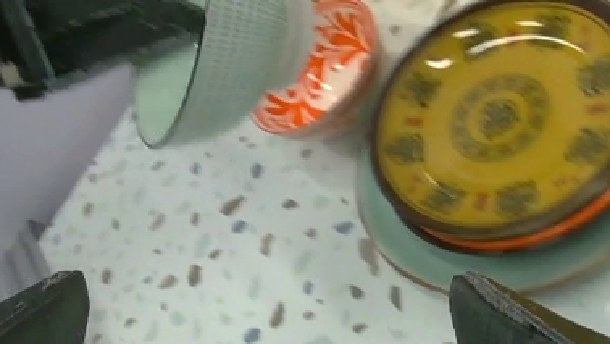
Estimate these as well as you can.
Question: Does the brown-yellow patterned plate at (522, 115) lie on the left-hand or right-hand side of the gripper?
Answer: right

Question: Checking alignment with the red-patterned white ceramic bowl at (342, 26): does the arm go left or right?
Answer: right

Question: What's the distance to the red-patterned white ceramic bowl from the camera position? I need it in centimeters. Just the number.
Answer: 48.1

Question: Please say whether the pale green-blue plate at (572, 257) lies to the right of the robot's hand. True or false?
Answer: True

